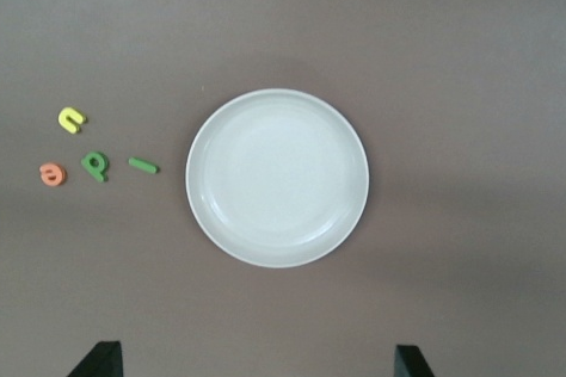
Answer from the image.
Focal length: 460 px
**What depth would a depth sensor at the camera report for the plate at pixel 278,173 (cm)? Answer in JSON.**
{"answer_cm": 52.1}

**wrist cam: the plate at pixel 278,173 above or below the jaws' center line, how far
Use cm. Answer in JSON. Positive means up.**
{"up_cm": 3.3}

